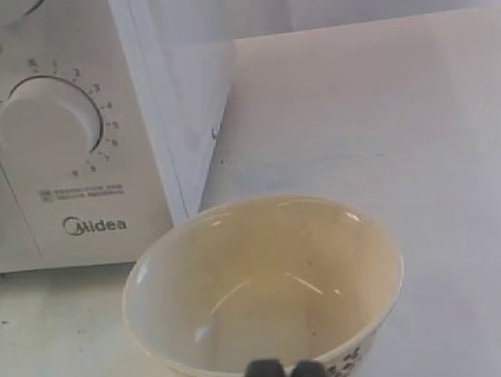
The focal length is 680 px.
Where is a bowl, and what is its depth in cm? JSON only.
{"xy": [265, 286], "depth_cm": 38.0}
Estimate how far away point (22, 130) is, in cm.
33.0
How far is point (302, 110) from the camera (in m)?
0.59
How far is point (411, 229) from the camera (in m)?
0.43
